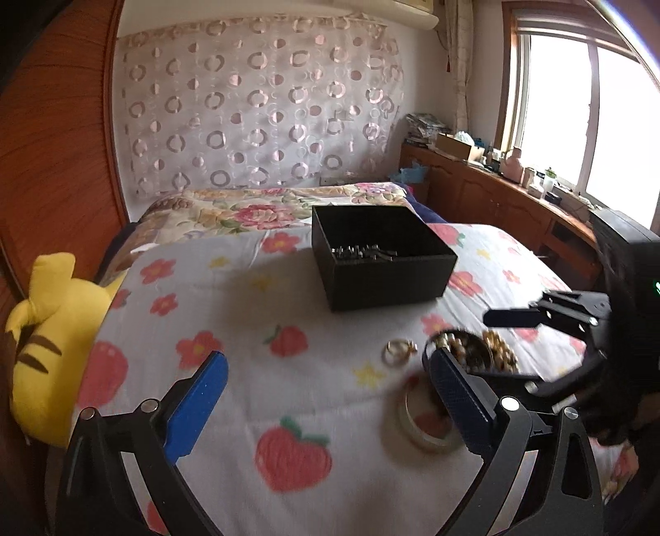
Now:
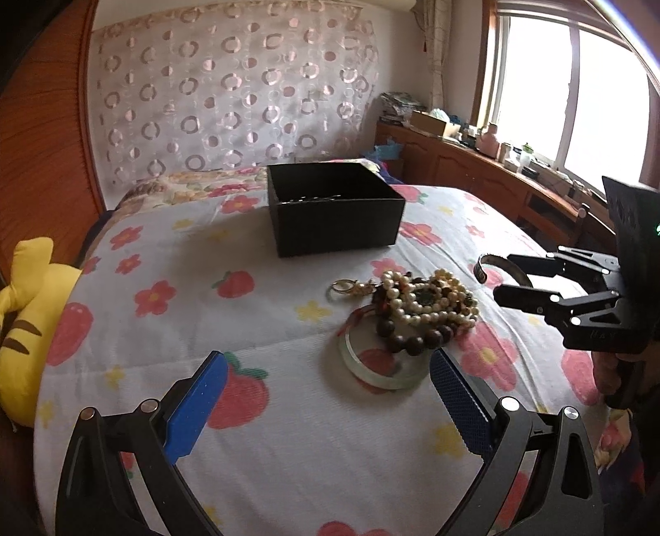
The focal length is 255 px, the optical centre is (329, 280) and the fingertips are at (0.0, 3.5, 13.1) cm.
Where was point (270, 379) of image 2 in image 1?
[332, 446]
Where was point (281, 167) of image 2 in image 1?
[328, 210]
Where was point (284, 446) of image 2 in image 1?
[347, 509]
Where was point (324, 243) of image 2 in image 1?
[376, 300]
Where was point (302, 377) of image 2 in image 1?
[363, 443]
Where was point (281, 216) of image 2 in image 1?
[338, 276]
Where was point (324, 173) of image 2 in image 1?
[371, 219]
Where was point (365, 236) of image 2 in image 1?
[416, 293]
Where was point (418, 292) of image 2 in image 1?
[468, 355]
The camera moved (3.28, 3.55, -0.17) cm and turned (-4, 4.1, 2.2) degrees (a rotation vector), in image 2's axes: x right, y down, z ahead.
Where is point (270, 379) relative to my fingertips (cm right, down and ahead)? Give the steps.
Same point in image 1: (332, 446)
Lens distortion: too large to triangulate
Depth ≈ 14.8 cm
Right of the camera ≈ -3.7 cm
Down from the camera ≈ 6.2 cm
Offset = (right, down, depth) − fingertips = (-3.7, 6.2, 14.8) − (0.0, 3.5, 13.1) = (-3.7, 2.7, 1.7) cm
Is that point where the fingertips would close? no
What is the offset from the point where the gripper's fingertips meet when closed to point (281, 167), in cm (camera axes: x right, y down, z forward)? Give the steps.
Same point in image 1: (328, 210)
Lens distortion: too large to triangulate
Depth ≈ 29.2 cm
Right of the camera ≈ -6.0 cm
Down from the camera ≈ -14.1 cm
Offset = (right, down, depth) − fingertips = (-6.0, -14.1, 29.2) − (0.0, 3.5, 13.1) = (-6.0, -17.6, 16.1) cm
Is that point where the fingertips would close? no
